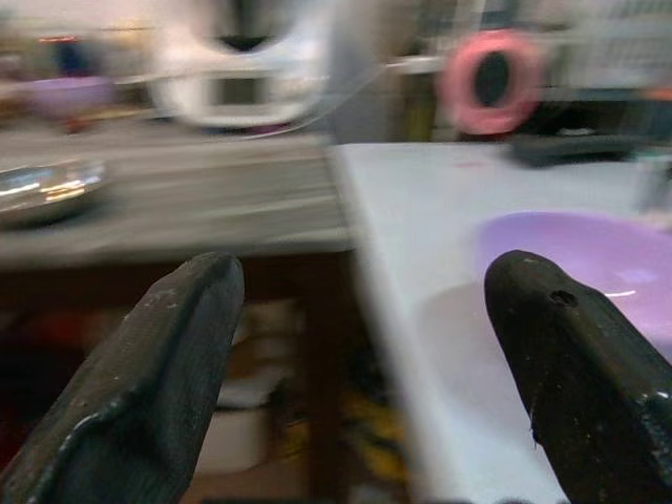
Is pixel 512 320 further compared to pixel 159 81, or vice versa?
pixel 159 81

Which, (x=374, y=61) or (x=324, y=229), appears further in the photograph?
(x=374, y=61)

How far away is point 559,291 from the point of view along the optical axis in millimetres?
80

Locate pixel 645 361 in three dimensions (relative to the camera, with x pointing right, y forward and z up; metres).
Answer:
(0.043, 0.063, -0.016)

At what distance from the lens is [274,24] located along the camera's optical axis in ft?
2.54

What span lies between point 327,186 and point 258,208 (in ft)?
0.32

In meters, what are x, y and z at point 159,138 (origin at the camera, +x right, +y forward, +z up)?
(-0.324, 0.787, 0.202)

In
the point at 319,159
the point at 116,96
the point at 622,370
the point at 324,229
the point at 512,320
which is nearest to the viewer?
the point at 622,370

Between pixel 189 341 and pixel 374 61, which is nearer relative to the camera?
pixel 189 341

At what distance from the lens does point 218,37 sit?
769 millimetres

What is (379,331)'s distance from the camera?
0.28 meters

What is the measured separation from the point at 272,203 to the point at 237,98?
372 millimetres

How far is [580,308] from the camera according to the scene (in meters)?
0.07

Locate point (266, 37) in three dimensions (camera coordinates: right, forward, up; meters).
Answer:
(-0.130, 0.773, 0.375)

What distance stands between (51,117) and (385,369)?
2.870 ft

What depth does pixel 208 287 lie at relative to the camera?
8.0 centimetres

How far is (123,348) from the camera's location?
63 mm

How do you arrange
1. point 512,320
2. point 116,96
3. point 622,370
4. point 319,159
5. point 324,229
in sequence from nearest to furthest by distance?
point 622,370, point 512,320, point 324,229, point 319,159, point 116,96

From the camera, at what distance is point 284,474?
2.786 feet

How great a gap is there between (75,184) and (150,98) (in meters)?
0.41

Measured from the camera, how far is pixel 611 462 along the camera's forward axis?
6.3cm

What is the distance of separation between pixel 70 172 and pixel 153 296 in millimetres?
491

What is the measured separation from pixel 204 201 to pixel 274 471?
0.59 meters
